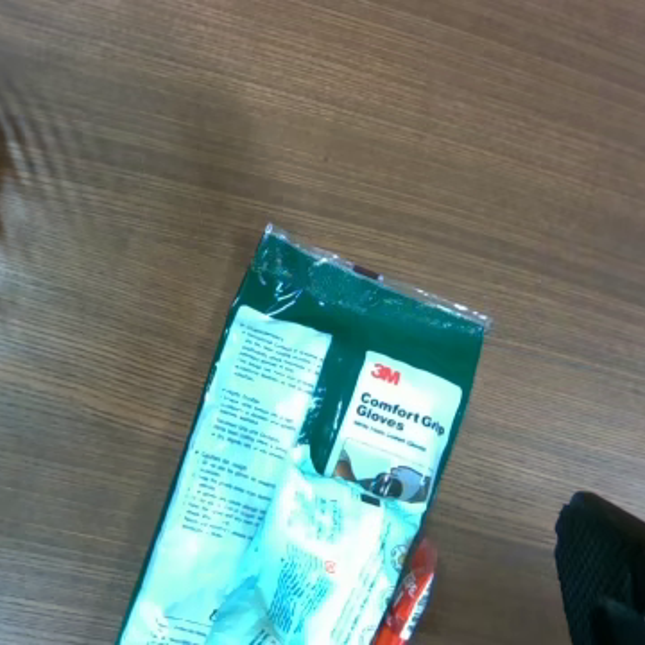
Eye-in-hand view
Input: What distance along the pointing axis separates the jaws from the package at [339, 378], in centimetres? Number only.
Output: 18.6
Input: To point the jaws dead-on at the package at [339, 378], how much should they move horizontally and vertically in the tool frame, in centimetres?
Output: right 4.3; down 8.5
